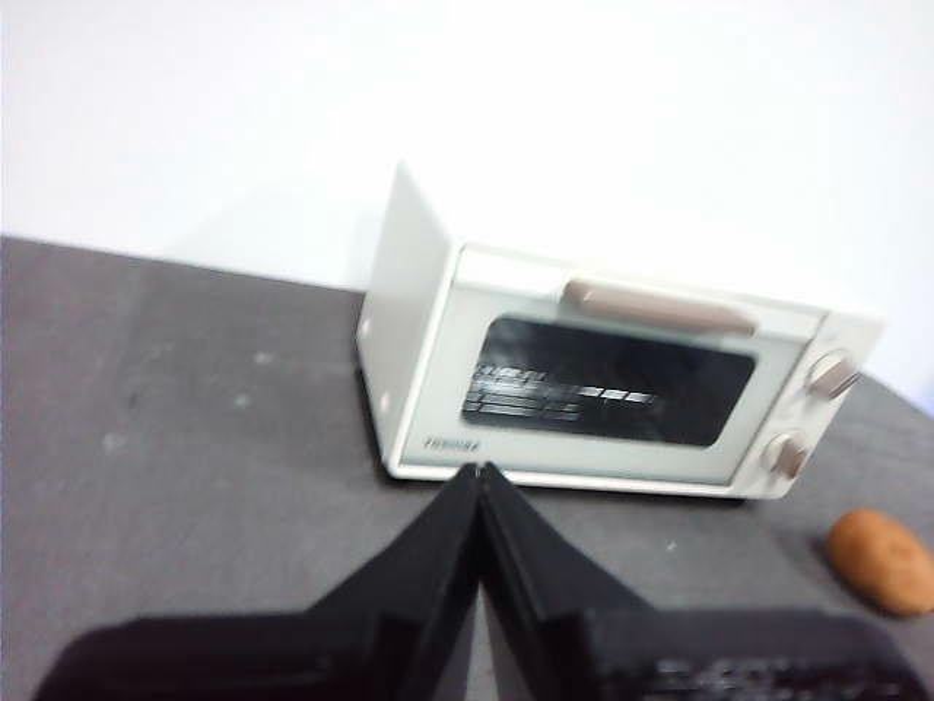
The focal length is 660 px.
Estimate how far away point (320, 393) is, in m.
0.573
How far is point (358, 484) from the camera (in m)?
0.481
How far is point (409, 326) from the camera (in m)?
0.450
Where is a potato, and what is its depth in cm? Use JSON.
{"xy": [883, 561], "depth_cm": 52.0}
